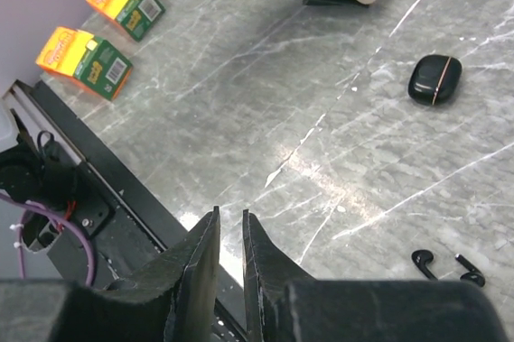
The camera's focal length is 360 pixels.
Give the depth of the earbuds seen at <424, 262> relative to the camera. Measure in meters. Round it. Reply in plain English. Looking through the camera, the earbuds seen at <424, 262> is about 0.32 meters away.
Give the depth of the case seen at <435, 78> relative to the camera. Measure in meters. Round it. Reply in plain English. Looking through the camera, the case seen at <435, 78> is about 0.35 meters away.
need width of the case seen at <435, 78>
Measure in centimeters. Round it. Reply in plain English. The width of the case seen at <435, 78> is 4 centimeters.
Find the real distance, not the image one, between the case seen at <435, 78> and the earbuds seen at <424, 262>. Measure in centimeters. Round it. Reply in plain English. The distance from the case seen at <435, 78> to the earbuds seen at <424, 262> is 18 centimeters.
